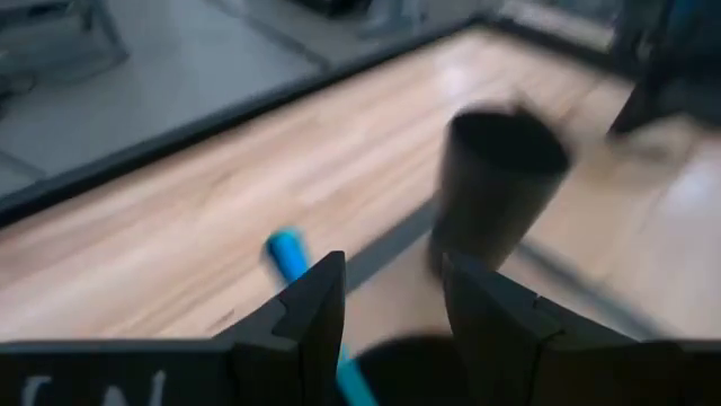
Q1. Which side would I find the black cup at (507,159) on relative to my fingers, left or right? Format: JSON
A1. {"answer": "right"}

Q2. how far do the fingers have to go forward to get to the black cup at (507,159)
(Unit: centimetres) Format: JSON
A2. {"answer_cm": 16.2}

